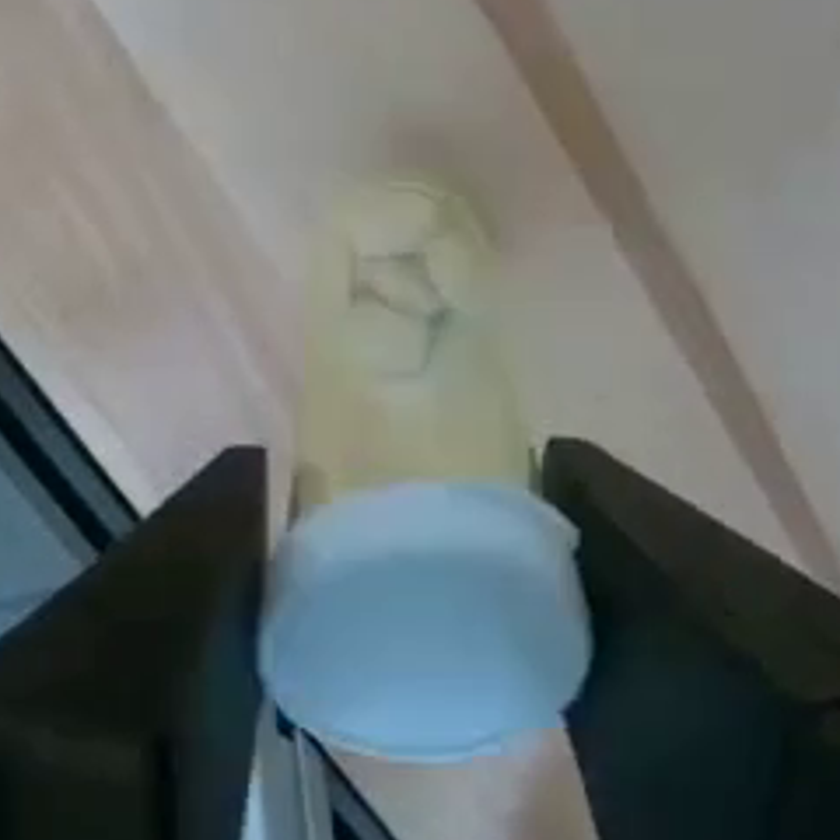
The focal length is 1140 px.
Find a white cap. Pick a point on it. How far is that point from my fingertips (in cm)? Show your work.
Where the fingertips would meet: at (402, 494), depth ≈ 10.9 cm
White cap: at (428, 607), depth ≈ 8.6 cm
Forward = object depth - fingertip depth = 8.6 - 10.9 = -2.3 cm
Right of the fingertips ≈ 0.0 cm
Down from the fingertips ≈ 0.5 cm
Straight-line distance = √(forward² + right² + down²) = √((-2.3)² + 0.0² + 0.5²) = 2.4 cm
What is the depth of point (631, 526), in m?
0.085
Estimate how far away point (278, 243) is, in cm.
14.8
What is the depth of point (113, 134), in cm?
15.0
